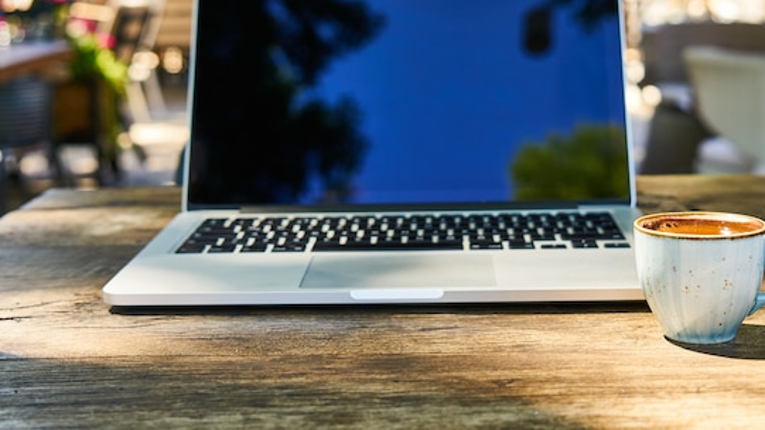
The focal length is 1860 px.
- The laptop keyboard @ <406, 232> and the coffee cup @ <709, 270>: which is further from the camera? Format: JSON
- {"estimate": "laptop keyboard"}
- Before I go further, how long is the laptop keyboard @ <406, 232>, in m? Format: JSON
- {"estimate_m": 0.273}
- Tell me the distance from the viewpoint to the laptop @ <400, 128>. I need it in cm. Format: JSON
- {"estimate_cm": 124.6}
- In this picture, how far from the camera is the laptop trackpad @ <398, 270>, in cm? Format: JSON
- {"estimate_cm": 108.4}
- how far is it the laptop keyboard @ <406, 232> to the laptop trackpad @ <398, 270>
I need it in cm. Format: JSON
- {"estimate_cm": 7.8}
